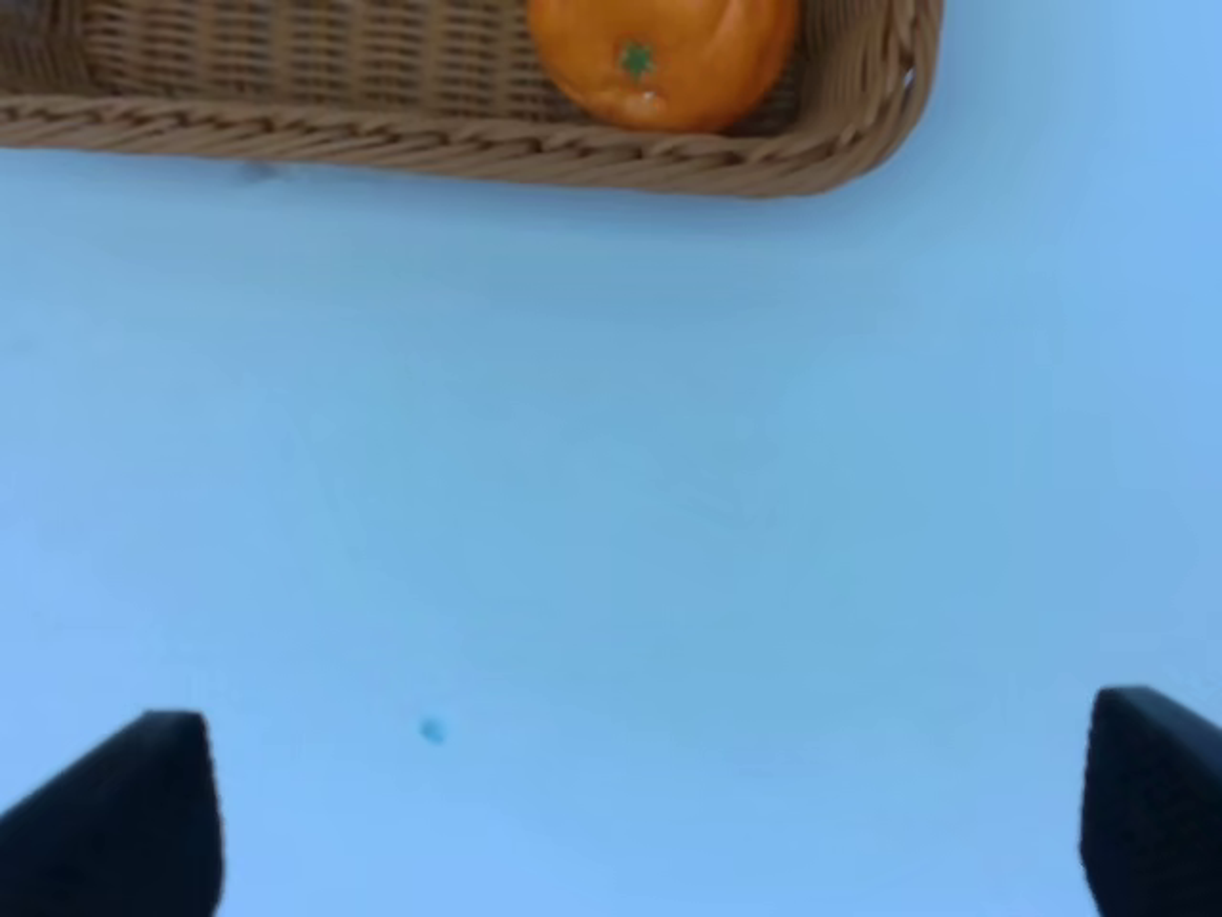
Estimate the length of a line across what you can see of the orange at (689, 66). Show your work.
Real size ≈ 7.2 cm
Edges: (545, 66), (785, 66)
Size in the image = 785 − 545 = 240 px
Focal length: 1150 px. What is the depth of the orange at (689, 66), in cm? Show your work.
Distance from the camera = focal length × real size / size in the image = 1150 × 7.2 / 240 = 34.5 cm
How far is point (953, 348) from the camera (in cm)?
37.1
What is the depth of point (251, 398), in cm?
38.5
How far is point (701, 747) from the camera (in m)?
0.360
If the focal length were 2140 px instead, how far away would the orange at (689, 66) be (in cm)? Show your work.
Distance from the camera = focal length × real size / size in the image = 2140 × 7.2 / 240 = 64.2 cm
